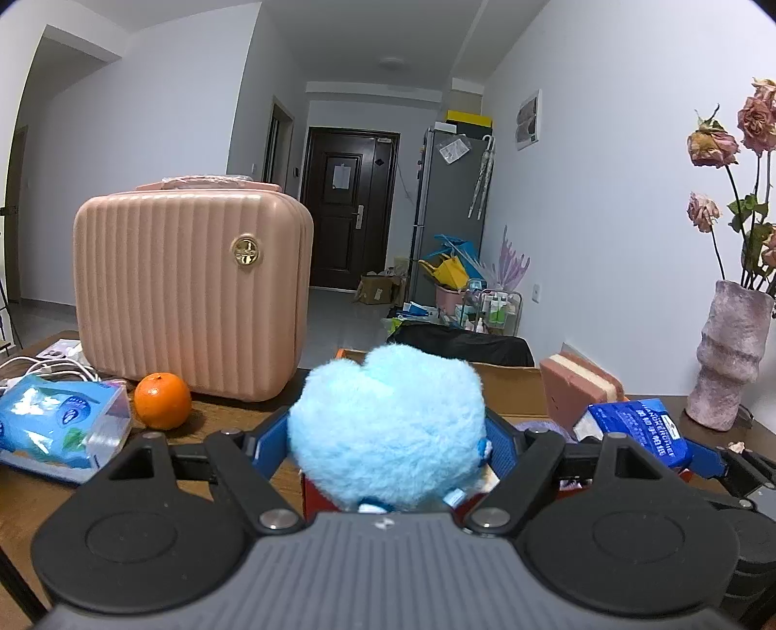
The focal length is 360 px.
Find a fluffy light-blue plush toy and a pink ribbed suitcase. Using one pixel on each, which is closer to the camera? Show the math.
Fluffy light-blue plush toy: pixel (388, 422), depth ≈ 10.8 cm
Pink ribbed suitcase: pixel (194, 291), depth ≈ 33.8 cm
Compare the depths: 10.8 < 33.8
Closer to the camera: fluffy light-blue plush toy
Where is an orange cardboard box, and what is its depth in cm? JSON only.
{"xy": [509, 383], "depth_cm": 42.4}
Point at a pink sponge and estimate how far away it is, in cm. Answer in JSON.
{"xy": [577, 393], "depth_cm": 27.8}
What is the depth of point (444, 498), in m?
0.109
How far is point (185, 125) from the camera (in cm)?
210.9
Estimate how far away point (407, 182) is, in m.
4.384
